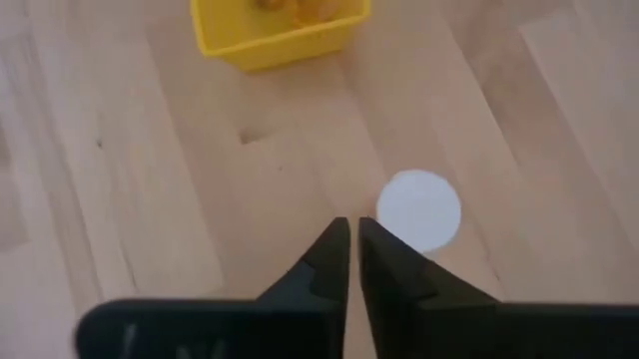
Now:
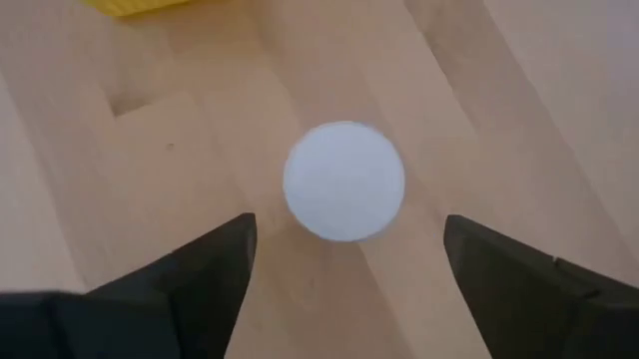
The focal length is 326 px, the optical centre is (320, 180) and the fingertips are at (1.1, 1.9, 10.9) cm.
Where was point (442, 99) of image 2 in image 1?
[493, 142]
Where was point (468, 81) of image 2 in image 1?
[517, 128]
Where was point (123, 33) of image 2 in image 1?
[249, 84]
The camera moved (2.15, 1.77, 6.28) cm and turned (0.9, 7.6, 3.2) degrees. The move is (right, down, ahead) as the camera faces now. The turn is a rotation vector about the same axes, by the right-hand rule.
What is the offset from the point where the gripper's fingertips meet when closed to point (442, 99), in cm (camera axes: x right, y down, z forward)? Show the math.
Same point in image 1: (493, 142)
Lens distortion: small
Corrected for the turn = (493, 142) rotated by (-0.9, -7.6, -3.2) degrees = (439, 141)
Parallax in y = 141 − 99 = 42 px
Pixels from centre = 141 − 180 = -39 px
Depth = (focal length × move down − pixels from centre × move ahead) ÷ parallax = (326 × 1.77 − (-39) × 6.28) ÷ 42 = (577.02 − (-244.92)) ÷ 42 = 821.94 ÷ 42 = 19.6 cm
Right of the camera = (x − centre x) × depth ÷ focal length = (442 − 320) × 19.6 ÷ 326 = 7.3 cm
Down from the camera = (y − centre y) × depth ÷ focal length = (99 − 180) × 19.6 ÷ 326 = -4.9 cm
Offset = (right, down, depth) − fingertips = (7.3, -4.9, 19.6) − (1.1, 1.9, 10.9) = (6.2, -6.8, 8.7) cm
Between the fingers? no
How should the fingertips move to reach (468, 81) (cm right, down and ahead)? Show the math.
Same point in image 1: (517, 128)
Lens distortion: small
Corrected for the turn = (517, 128) rotated by (-0.9, -7.6, -3.2) degrees = (459, 127)
Parallax in y = 127 − 81 = 46 px
Pixels from centre = 127 − 180 = -53 px
Depth = (focal length × move down − pixels from centre × move ahead) ÷ parallax = (326 × 1.77 − (-53) × 6.28) ÷ 46 = (577.02 − (-332.84)) ÷ 46 = 909.86 ÷ 46 = 19.8 cm
Right of the camera = (x − centre x) × depth ÷ focal length = (468 − 320) × 19.8 ÷ 326 = 9.0 cm
Down from the camera = (y − centre y) × depth ÷ focal length = (81 − 180) × 19.8 ÷ 326 = -6.0 cm
Offset = (right, down, depth) − fingertips = (9.0, -6.0, 19.8) − (1.1, 1.9, 10.9) = (7.9, -7.9, 8.9) cm
Between the fingers? no
